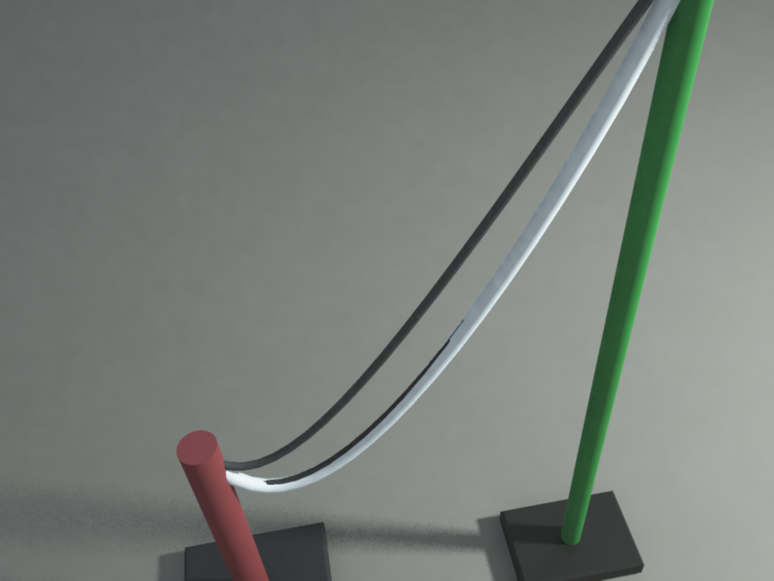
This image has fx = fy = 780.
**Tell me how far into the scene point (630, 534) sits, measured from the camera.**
about 525 millimeters

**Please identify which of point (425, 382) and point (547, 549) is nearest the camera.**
point (425, 382)

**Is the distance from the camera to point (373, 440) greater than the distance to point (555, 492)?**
no

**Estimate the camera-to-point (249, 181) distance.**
about 848 millimeters

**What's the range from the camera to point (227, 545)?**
about 439 millimeters

